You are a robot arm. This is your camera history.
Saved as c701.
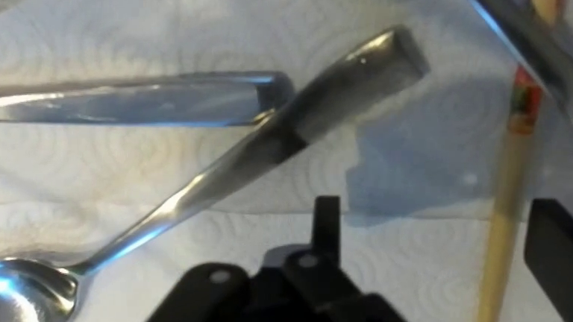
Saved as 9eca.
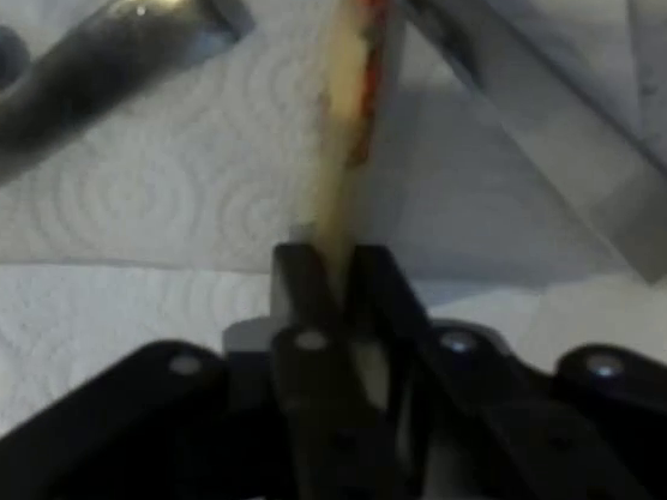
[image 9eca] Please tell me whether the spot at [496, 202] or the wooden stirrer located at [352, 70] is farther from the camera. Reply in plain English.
Of the spot at [496, 202] and the wooden stirrer located at [352, 70], the one sitting further away is the spot at [496, 202].

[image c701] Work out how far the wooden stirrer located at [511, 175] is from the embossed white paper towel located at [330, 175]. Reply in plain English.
The distance of the wooden stirrer located at [511, 175] from the embossed white paper towel located at [330, 175] is about 5.7cm.

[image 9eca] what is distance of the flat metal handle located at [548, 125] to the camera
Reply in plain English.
The flat metal handle located at [548, 125] lies at roughly 16.6cm from the camera.

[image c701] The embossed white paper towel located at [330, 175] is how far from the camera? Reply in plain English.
The distance from the camera to the embossed white paper towel located at [330, 175] comes out to 17.3cm.

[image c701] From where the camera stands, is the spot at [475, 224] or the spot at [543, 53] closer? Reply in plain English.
Out of the spot at [475, 224] and the spot at [543, 53], closest to the camera is the spot at [543, 53].

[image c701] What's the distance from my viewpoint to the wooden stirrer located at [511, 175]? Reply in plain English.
The wooden stirrer located at [511, 175] is at a depth of 16.6cm.

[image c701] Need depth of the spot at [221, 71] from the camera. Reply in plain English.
The scene depth at the spot at [221, 71] is 16.0cm.

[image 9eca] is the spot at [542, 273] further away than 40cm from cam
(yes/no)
no

